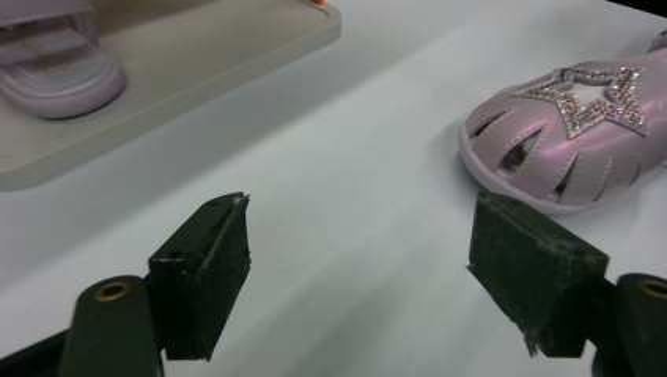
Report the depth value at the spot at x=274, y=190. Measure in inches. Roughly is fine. 6 inches
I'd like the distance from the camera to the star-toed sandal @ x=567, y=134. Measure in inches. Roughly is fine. 5 inches
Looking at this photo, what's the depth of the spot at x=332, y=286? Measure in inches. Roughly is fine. 5 inches
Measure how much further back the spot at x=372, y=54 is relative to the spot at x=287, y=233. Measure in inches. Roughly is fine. 4 inches
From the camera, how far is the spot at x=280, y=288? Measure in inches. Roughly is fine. 5 inches
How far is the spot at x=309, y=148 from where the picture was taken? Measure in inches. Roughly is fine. 7 inches
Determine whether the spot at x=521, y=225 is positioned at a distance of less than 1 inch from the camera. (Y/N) N
